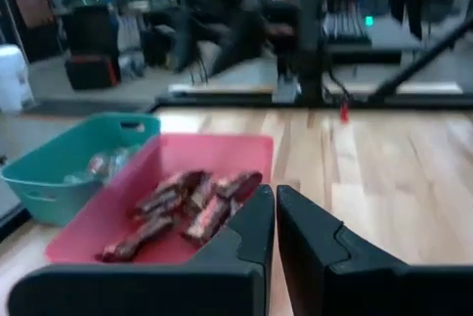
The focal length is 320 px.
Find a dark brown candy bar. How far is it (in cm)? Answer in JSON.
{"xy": [207, 222], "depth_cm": 36.5}
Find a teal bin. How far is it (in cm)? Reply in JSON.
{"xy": [53, 199], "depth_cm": 37.1}
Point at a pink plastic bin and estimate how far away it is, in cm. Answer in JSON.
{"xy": [227, 155], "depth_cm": 48.4}
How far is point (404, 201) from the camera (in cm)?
41.3
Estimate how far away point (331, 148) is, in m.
0.552
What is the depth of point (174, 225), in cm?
39.1
